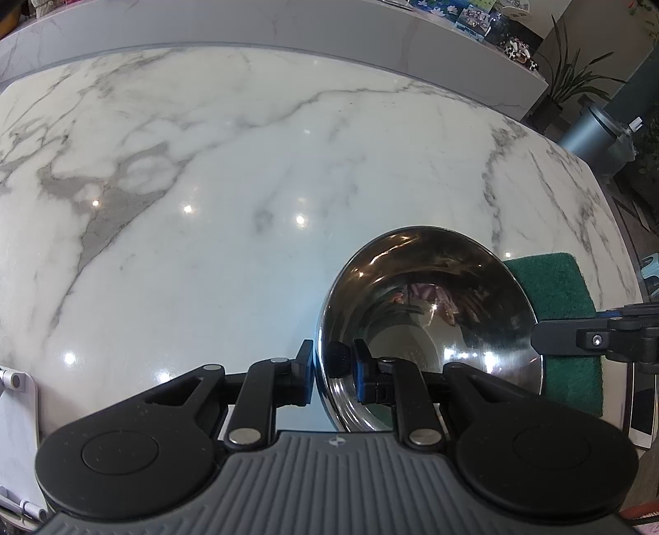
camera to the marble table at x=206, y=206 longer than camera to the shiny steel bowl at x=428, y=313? Yes
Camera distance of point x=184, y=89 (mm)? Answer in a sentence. The distance between the lens and point x=184, y=89 is 261 millimeters.
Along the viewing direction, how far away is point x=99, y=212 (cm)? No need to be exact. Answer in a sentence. Seen from the camera, point x=99, y=212 lies at a depth of 19 centimeters.
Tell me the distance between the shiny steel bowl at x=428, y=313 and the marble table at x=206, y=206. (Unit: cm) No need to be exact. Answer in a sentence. The real-world distance between the shiny steel bowl at x=428, y=313 and the marble table at x=206, y=206 is approximately 17 centimeters.
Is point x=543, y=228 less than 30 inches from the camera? Yes
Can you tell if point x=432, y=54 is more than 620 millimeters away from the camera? Yes
